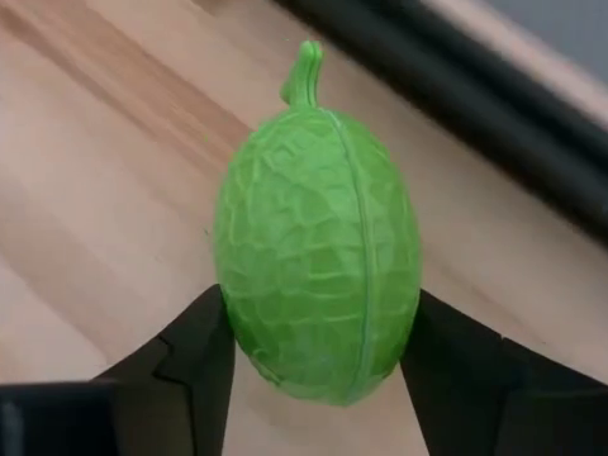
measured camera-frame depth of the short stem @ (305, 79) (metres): 0.095
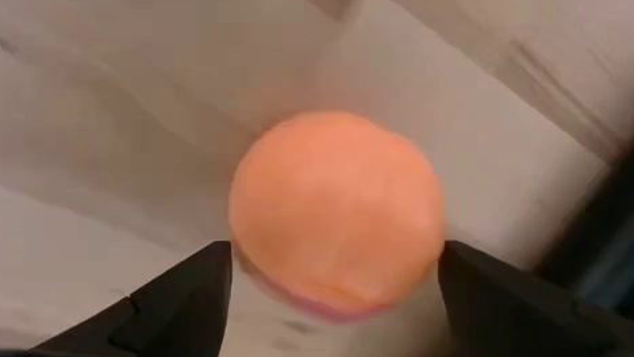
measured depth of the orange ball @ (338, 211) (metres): 0.082
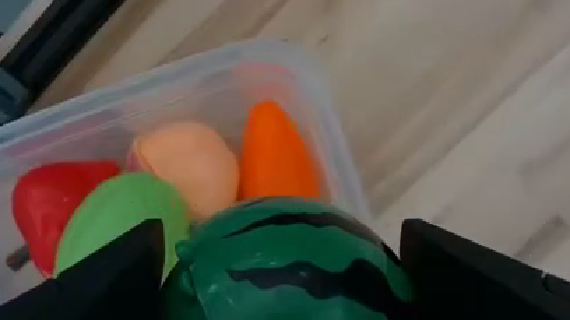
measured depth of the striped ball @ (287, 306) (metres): 0.077
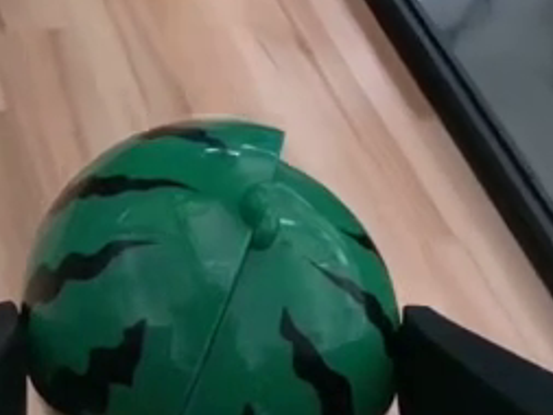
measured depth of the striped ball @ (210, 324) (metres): 0.089
